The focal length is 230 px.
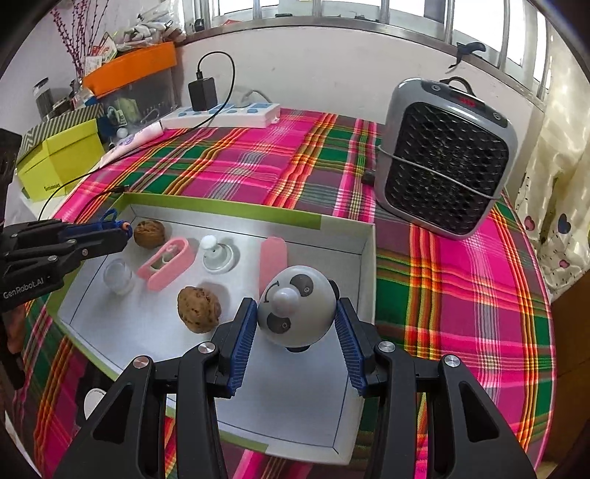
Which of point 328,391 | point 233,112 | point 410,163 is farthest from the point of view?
point 233,112

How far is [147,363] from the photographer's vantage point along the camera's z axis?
0.199 ft

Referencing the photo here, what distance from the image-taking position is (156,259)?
0.155 metres

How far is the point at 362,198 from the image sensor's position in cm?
21.7

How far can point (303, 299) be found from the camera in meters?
0.109

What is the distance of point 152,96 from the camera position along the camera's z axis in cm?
39.9

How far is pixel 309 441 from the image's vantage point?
93mm

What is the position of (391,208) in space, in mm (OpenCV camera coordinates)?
(90, -36, 193)

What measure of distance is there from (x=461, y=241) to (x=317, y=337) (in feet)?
0.607

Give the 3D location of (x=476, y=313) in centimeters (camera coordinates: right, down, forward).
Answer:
(15.4, 5.5, 13.8)

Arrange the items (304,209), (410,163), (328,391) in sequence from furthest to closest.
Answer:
(304,209) → (410,163) → (328,391)

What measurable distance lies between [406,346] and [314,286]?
81mm

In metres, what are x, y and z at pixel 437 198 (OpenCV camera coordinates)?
(0.121, -0.041, 0.159)

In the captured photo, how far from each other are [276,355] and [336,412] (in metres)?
0.052

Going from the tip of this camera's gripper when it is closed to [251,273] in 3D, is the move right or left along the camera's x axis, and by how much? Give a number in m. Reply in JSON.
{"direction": "left", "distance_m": 0.032}

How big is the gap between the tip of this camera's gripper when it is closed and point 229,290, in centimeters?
5.4

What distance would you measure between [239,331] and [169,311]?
89 mm

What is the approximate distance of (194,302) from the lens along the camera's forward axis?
12.2 cm

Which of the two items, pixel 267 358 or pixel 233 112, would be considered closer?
pixel 267 358

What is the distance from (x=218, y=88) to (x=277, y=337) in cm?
60.5

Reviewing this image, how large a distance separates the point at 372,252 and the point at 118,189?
31.9 cm

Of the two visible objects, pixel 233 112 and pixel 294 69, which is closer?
pixel 233 112

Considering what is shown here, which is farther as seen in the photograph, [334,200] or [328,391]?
[334,200]

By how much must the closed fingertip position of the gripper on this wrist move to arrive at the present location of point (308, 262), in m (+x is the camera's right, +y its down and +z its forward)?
(0.010, -0.025, 0.041)

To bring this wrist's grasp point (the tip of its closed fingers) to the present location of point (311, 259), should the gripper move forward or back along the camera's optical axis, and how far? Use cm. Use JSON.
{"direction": "forward", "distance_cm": 4.3}

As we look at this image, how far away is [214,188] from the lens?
9.16 inches

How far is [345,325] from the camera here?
0.315 ft
